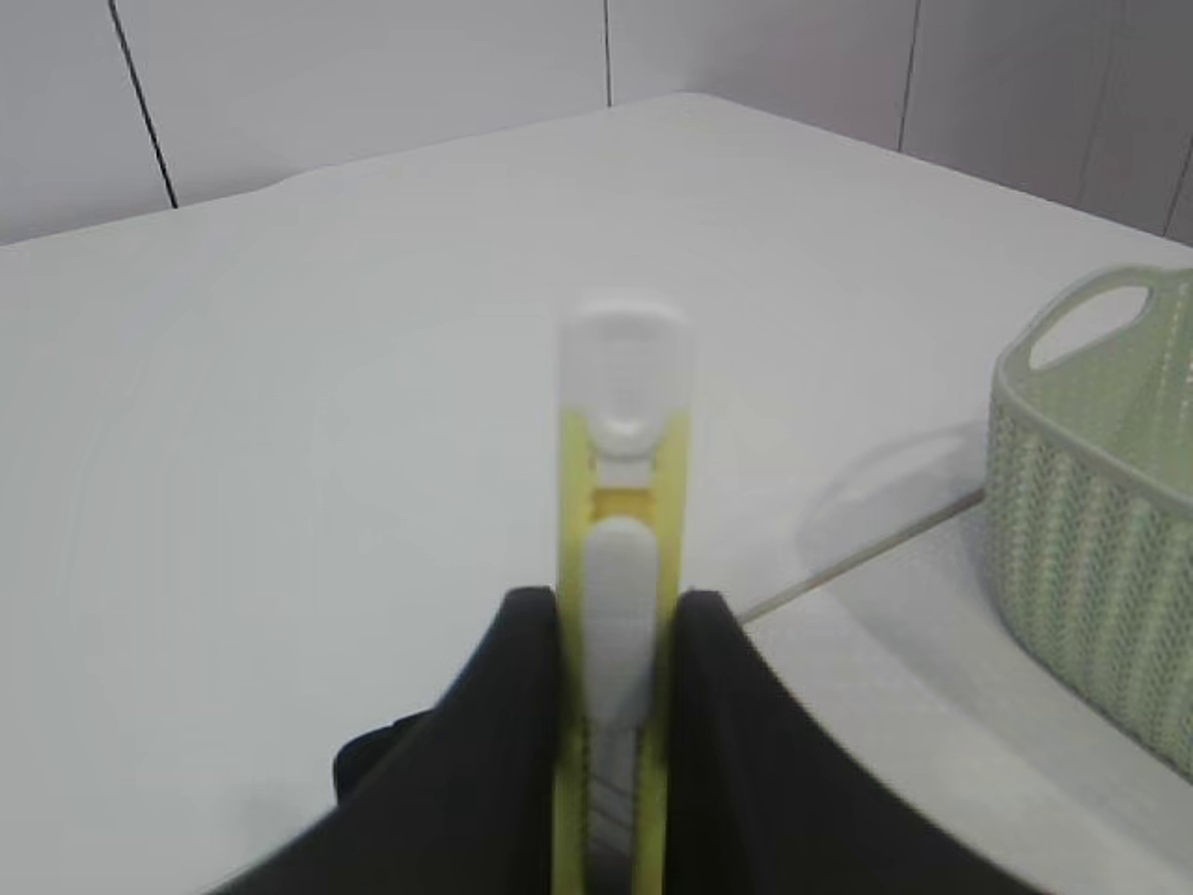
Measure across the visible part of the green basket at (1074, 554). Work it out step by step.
Actual size ~ 13.0 cm
Edge pixels: (1090, 280), (1090, 702)
Size in the image = 702 - 280 = 422 px
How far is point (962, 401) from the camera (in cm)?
42.4
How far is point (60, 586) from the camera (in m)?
0.349
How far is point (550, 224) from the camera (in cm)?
63.3
